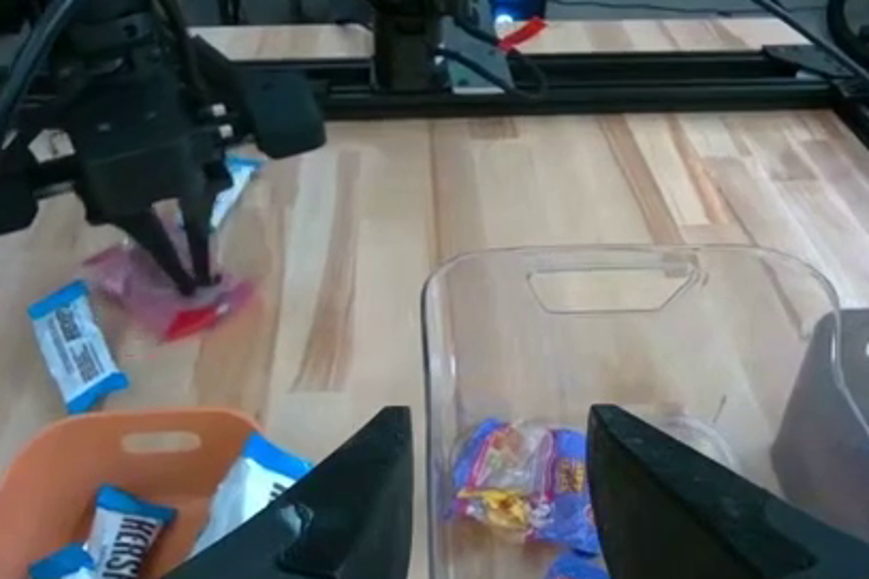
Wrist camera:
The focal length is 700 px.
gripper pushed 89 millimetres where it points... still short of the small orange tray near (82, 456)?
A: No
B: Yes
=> B
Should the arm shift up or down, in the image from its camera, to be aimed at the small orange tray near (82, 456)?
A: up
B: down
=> B
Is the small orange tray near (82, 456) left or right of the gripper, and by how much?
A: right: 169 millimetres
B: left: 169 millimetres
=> B
